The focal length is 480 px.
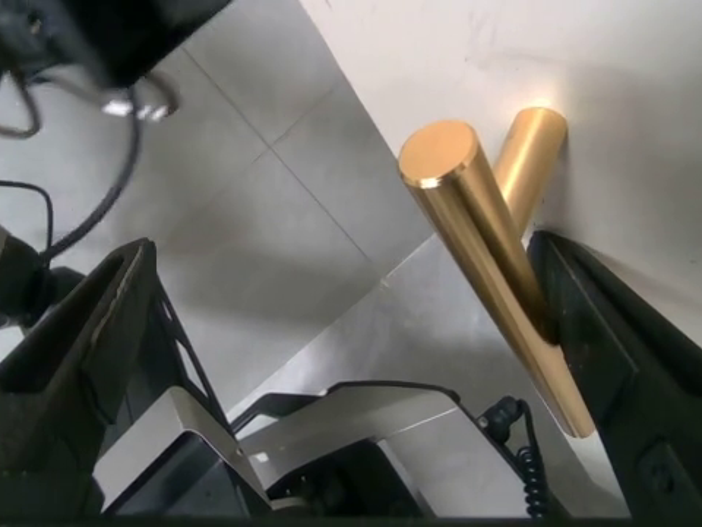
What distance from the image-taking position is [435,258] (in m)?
0.927

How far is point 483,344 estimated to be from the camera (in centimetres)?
81.1

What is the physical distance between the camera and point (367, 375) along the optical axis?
88.9 centimetres

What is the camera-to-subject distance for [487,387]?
781 millimetres

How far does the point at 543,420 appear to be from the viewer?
737 millimetres

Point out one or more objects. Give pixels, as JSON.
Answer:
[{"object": "handle", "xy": [483, 251]}]
